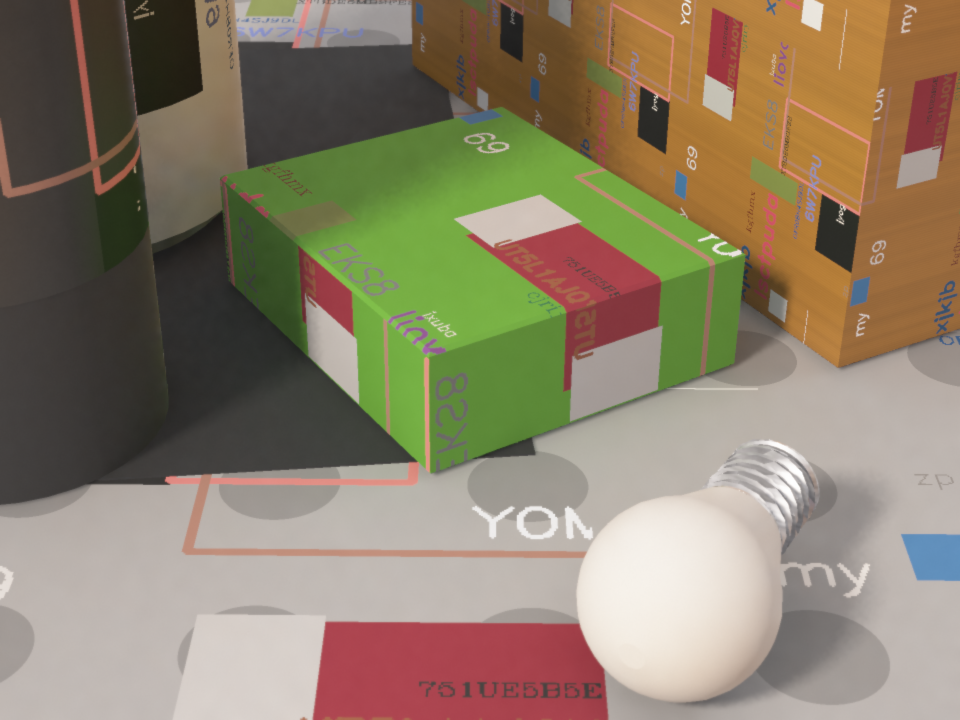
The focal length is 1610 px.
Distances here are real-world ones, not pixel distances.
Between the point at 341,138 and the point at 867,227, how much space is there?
6.44 inches

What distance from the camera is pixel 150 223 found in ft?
1.182

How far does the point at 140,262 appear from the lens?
0.955 ft

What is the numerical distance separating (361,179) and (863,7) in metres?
0.110

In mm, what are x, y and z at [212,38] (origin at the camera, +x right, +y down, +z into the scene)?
(-59, -71, 358)

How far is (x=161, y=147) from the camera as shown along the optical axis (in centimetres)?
35.4

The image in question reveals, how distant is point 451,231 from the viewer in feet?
1.061

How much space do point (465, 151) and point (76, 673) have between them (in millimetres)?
153

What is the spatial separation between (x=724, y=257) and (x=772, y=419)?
3.3cm

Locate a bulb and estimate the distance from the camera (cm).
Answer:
(697, 577), 23.0 cm

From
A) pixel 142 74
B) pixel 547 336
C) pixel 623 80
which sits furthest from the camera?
pixel 623 80

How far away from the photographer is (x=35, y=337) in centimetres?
27.5

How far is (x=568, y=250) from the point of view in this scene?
1.039 ft

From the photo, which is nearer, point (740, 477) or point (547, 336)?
point (740, 477)

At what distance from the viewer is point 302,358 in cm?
33.3

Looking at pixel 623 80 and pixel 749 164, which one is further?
pixel 623 80

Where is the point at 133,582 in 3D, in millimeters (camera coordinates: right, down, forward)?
(-59, 38, 272)

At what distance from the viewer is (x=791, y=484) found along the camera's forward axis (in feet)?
0.859
